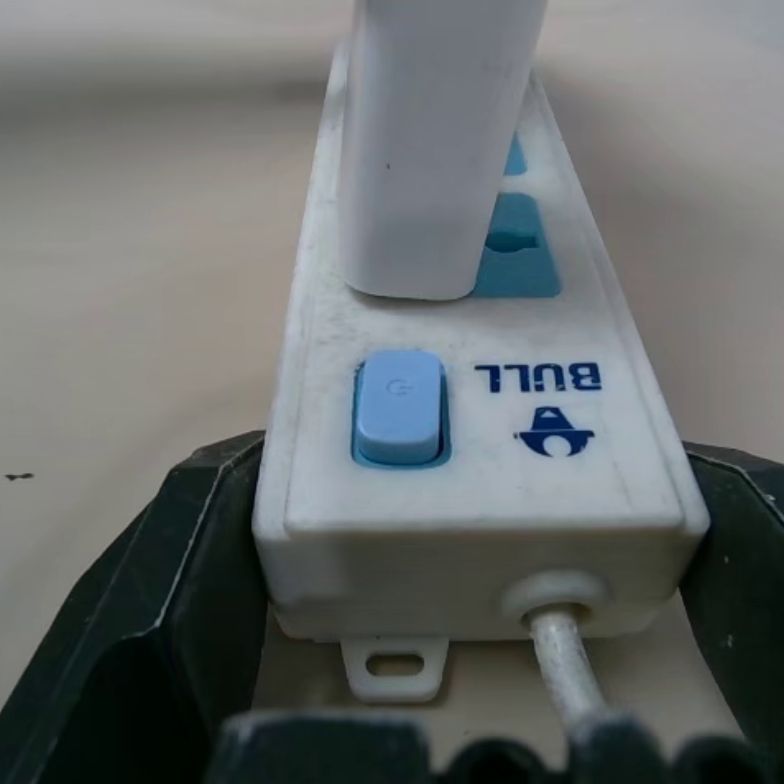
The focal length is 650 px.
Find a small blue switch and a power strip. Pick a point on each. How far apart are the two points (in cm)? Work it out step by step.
Small blue switch: pixel (398, 385), depth ≈ 8.3 cm
Power strip: pixel (472, 477), depth ≈ 7.7 cm
Gap in the image plane ≈ 1.4 cm
Depth gap = 8.3 − 7.7 = 0.6 cm
Total distance = √(gap in the image plane² + depth gap²) = √(1.4² + 0.6²) = 1.5 cm
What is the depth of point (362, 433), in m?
0.078
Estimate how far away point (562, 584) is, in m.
0.080
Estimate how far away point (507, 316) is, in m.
0.097
